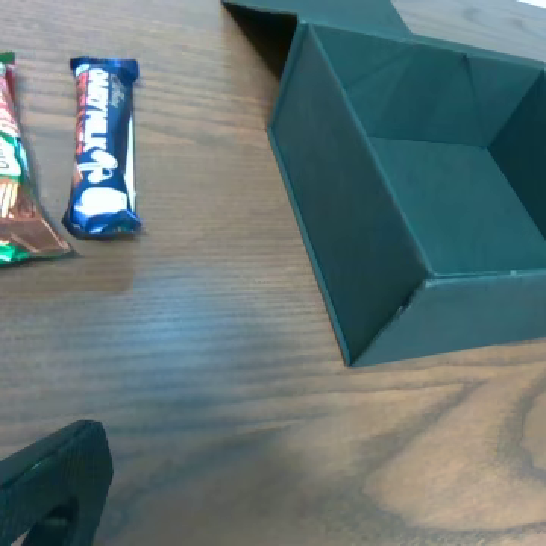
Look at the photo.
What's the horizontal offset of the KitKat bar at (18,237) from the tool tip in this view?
Left 5.1in
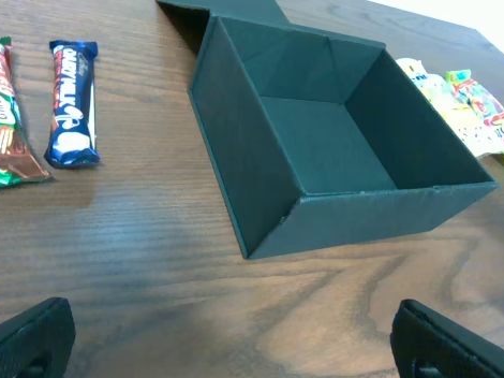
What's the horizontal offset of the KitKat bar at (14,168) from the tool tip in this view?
Left 5.0in
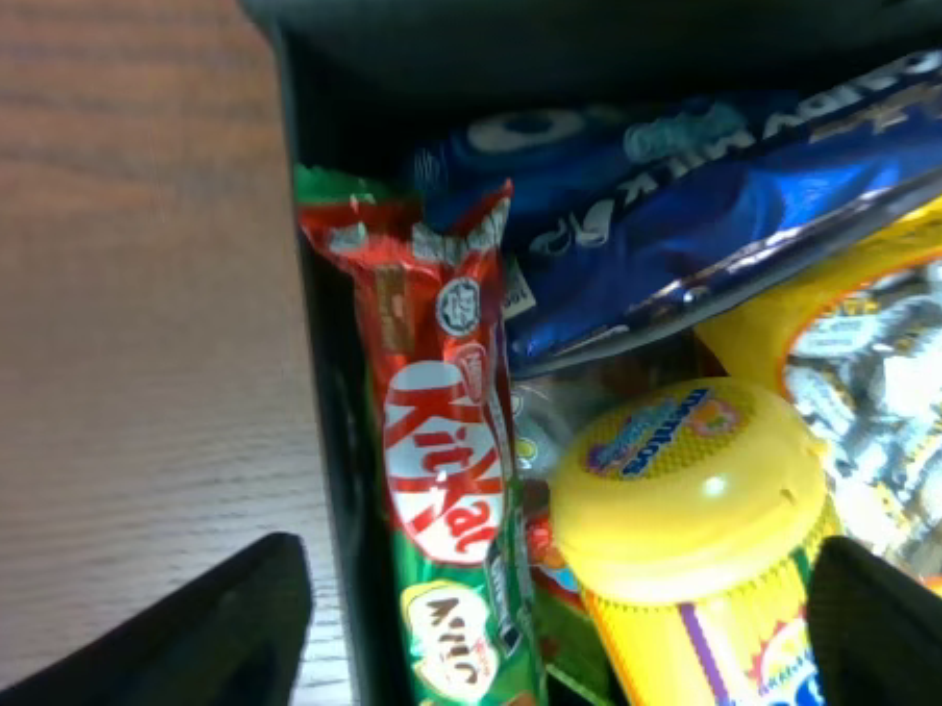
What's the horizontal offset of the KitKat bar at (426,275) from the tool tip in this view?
Left 0.8in
